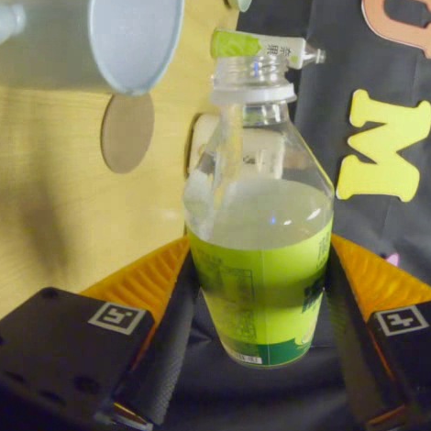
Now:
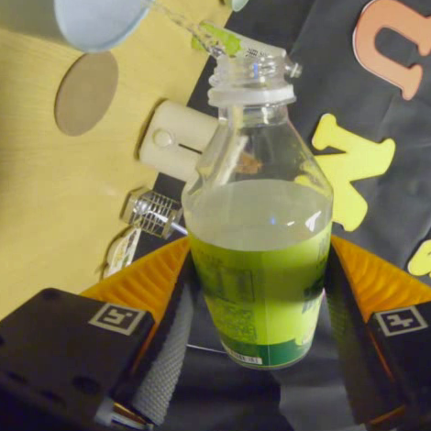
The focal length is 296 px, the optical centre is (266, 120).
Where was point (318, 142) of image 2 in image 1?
[356, 119]
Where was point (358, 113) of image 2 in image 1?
[387, 82]
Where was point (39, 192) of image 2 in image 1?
[109, 234]
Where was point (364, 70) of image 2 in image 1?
[382, 39]
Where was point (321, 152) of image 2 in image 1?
[361, 129]
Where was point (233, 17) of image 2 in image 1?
[242, 18]
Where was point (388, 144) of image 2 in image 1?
[424, 106]
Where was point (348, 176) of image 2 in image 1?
[392, 147]
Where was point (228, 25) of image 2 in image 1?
[239, 26]
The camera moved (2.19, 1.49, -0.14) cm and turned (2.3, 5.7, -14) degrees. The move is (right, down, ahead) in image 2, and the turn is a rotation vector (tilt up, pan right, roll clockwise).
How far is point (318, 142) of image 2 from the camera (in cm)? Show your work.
Same point in image 1: (356, 119)
Lens distortion: small
Without the rotation = (356, 119) rotated by (-2.3, -5.7, 14) degrees = (321, 148)
Disparity in y = 148 − 142 = 6 px, too small to triangulate
Depth by eye ≈ 79.6 cm
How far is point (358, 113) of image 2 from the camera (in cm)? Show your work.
Same point in image 1: (387, 82)
Lens distortion: too large to triangulate
Depth by eye ≈ 80.4 cm
